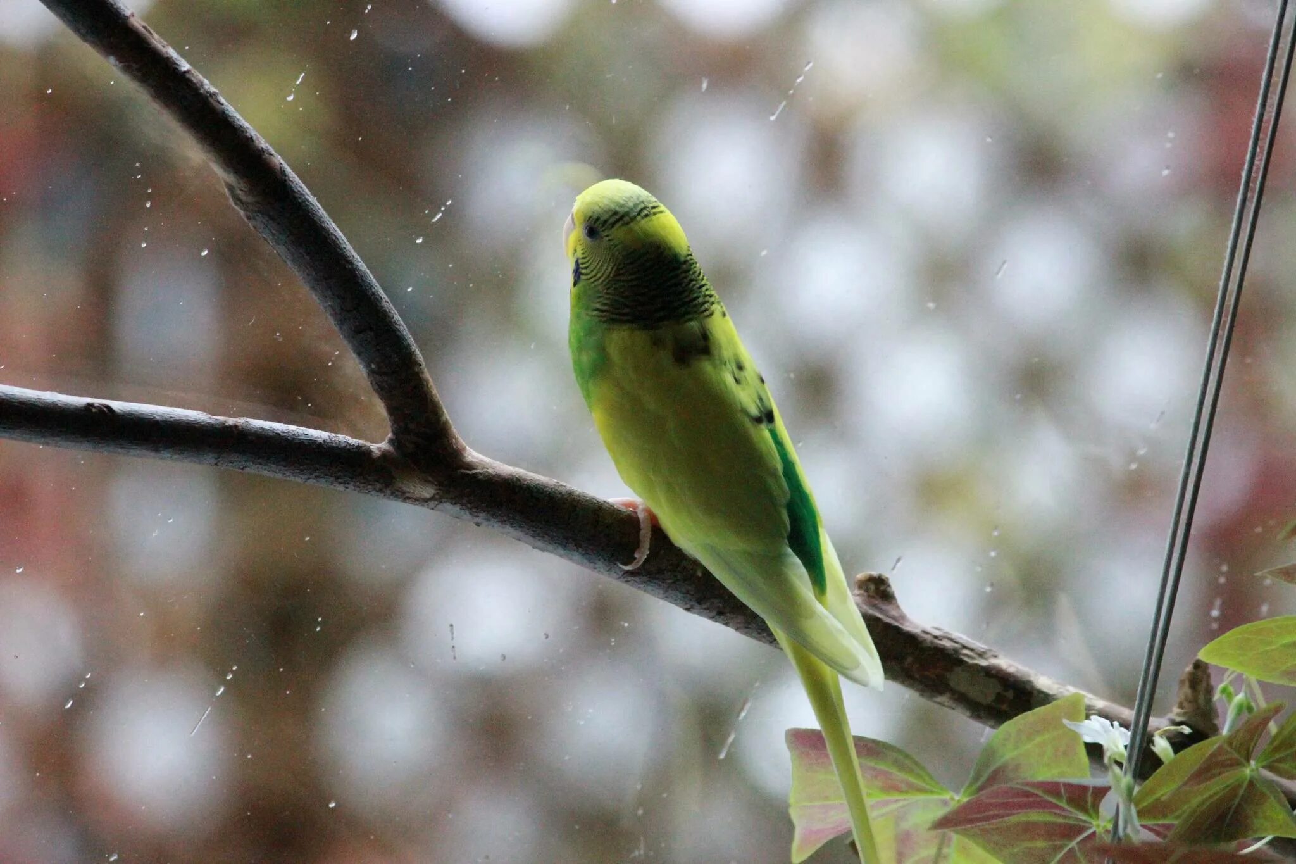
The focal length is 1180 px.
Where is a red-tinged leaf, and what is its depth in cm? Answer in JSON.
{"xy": [1029, 803], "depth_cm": 26.2}
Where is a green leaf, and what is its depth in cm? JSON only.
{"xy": [1032, 747], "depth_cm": 31.3}
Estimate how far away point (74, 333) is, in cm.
42.0
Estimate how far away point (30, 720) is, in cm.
42.0
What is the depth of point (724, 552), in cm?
33.1
